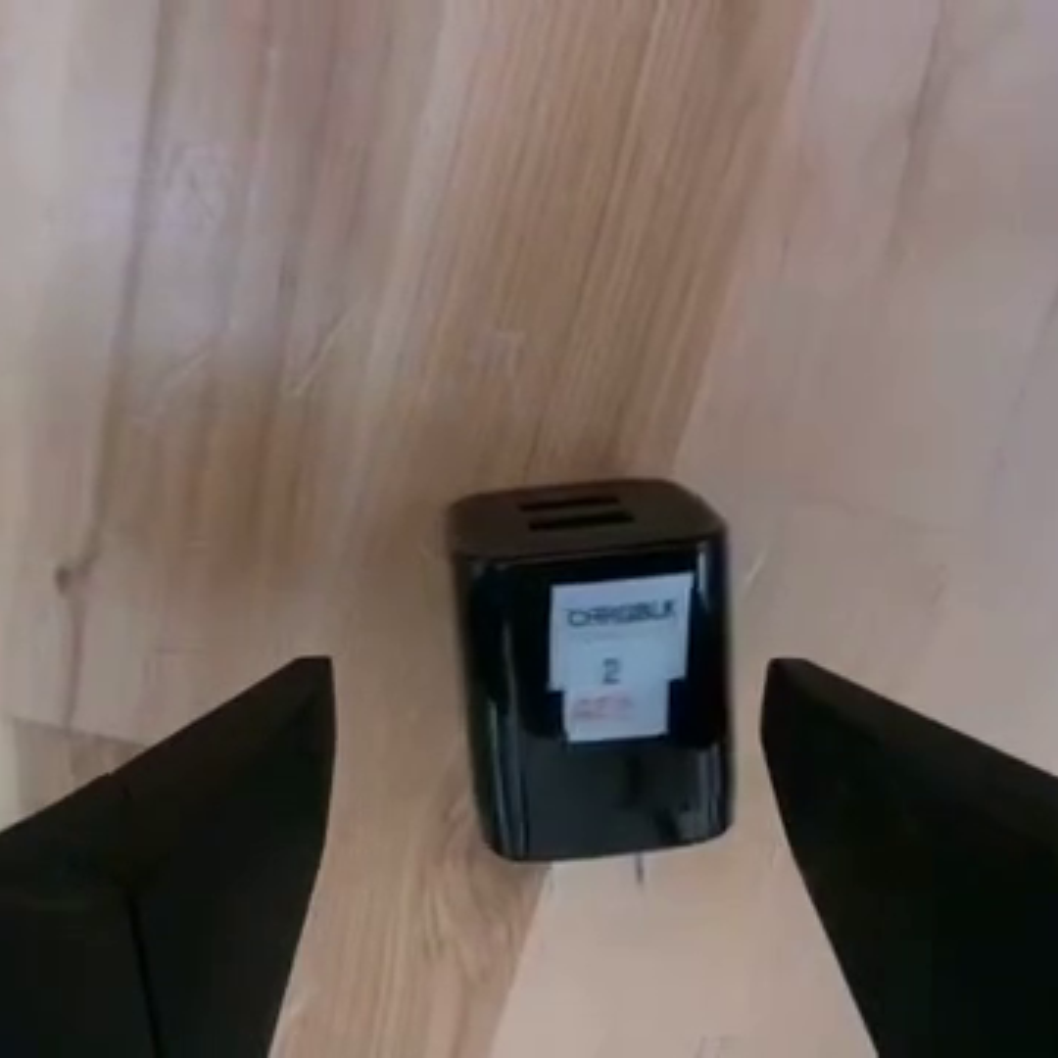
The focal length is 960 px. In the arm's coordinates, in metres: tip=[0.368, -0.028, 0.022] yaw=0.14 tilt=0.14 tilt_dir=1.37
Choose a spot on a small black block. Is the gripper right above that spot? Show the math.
Small black block: at (595, 706)
Where the gripper would land: (556, 705)
Error right in the image ≈ 0.004 m
Error up in the image ≈ 0.001 m
Image right, in the arm's axes = (cos(yaw), sin(yaw)) = (cos(0.14), sin(0.14)) = (0.990, 0.140)
Image up, in the arm's axes = (-sin(yaw), cos(yaw)) = (-0.140, 0.990)
Move = error right × image right + error up × image up = 0.004 × (0.990, 0.140) + 0.001 × (-0.140, 0.990) = (0.004, 0.002) m
Goal = tip + move = (0.368, -0.028) + (0.004, 0.002) = (0.372, -0.026) m
Length of the move = √(0.004² + 0.002²) = 0.004 m
Lined up (within 0.02 m)? 0.004 < 0.02, so yes
